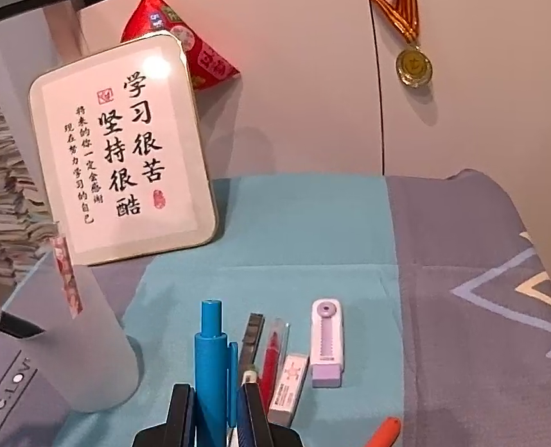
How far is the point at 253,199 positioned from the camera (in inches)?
19.09

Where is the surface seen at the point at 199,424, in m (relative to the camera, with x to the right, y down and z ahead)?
(-0.022, 0.060, 0.106)

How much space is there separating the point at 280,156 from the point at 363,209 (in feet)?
1.025

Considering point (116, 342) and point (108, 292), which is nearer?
point (116, 342)

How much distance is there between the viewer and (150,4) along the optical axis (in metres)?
0.552

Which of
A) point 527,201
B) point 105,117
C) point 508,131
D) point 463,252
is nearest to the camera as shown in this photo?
point 463,252

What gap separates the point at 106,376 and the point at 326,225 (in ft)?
0.876

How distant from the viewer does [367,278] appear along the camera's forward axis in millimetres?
346

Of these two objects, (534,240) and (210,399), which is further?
(534,240)

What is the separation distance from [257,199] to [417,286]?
0.229 m

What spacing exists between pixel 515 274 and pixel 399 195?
0.564 feet

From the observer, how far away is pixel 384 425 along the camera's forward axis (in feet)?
0.722

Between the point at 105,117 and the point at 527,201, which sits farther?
the point at 527,201

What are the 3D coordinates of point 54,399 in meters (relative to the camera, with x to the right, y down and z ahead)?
(-0.182, 0.143, 0.267)

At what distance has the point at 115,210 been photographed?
1.341 ft

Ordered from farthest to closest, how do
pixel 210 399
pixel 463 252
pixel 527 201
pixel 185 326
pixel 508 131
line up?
pixel 527 201
pixel 508 131
pixel 463 252
pixel 185 326
pixel 210 399

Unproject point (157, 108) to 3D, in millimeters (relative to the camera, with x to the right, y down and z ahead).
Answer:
(-120, -126, 395)

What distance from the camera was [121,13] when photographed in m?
0.609

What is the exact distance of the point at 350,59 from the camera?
591 mm

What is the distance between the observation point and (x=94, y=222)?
1.345ft

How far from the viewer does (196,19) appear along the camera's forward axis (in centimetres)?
59.5

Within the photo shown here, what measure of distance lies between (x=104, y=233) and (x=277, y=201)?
0.204 metres

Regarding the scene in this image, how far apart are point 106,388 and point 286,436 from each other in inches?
8.42
